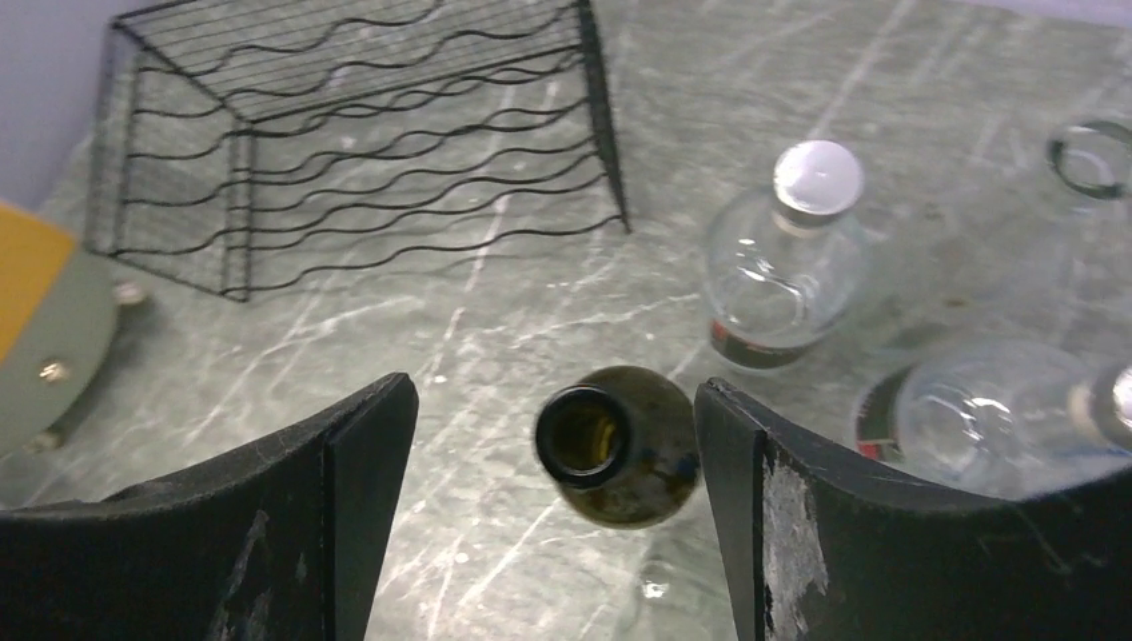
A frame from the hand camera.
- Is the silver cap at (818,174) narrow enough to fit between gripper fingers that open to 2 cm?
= no
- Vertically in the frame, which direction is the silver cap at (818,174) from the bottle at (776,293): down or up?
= up
